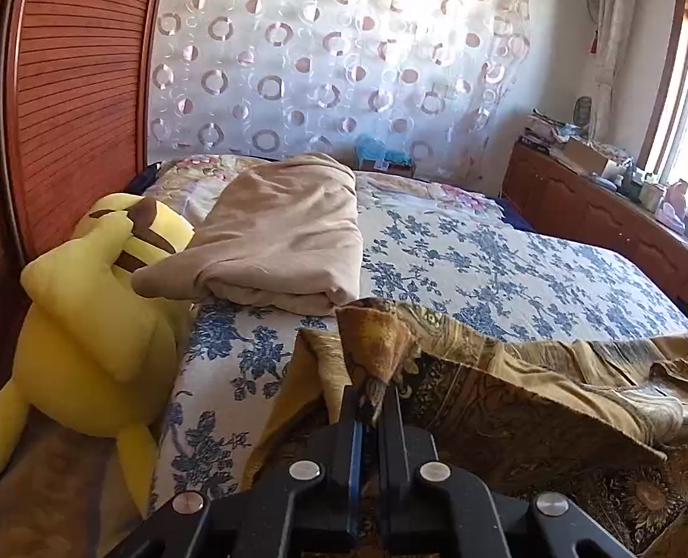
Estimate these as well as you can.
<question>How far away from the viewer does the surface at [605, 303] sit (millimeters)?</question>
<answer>388</answer>
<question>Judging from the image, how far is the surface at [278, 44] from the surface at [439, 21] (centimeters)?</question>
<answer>88.1</answer>
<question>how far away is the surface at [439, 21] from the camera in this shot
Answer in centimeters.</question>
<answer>168.2</answer>
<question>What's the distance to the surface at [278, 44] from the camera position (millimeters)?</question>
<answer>1691</answer>
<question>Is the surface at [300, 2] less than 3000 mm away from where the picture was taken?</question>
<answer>Yep.</answer>
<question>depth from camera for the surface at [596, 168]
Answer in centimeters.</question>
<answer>154.5</answer>
